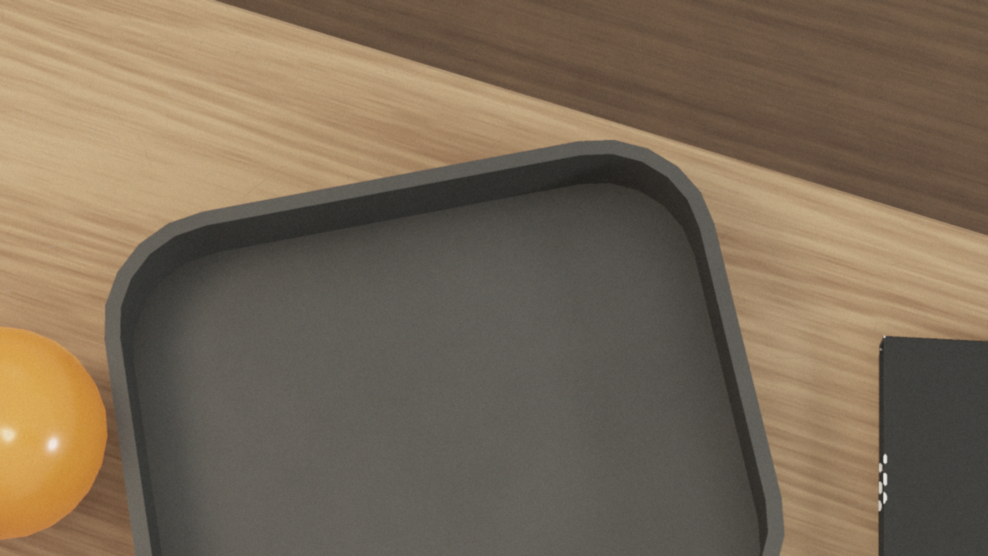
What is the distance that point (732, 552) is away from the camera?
823 millimetres

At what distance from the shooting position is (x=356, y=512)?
2.727 ft

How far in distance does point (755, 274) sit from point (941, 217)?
1002 millimetres

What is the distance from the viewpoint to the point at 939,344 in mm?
838

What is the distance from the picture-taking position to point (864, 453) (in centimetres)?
83.8

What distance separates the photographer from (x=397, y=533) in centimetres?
82.8

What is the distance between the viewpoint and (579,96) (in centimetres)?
187.0

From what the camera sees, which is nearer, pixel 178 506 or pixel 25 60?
pixel 178 506

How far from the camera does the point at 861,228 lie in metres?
0.869

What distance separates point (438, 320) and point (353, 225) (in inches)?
2.02

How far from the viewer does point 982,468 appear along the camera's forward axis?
822 millimetres

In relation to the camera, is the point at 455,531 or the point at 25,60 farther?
the point at 25,60

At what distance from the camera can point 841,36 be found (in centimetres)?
188.5

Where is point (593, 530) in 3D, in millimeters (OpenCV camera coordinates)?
(37, 94, 827)

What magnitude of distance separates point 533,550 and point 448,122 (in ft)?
0.580

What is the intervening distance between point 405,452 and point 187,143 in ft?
0.509

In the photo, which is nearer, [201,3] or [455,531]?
[455,531]

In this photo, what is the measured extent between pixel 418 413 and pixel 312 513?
0.055 meters

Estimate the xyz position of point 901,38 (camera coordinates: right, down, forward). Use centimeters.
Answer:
(34.3, -20.1, 188.3)

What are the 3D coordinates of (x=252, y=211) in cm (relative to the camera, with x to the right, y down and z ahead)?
(-9.1, -2.5, 84.1)

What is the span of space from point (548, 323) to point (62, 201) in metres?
0.197
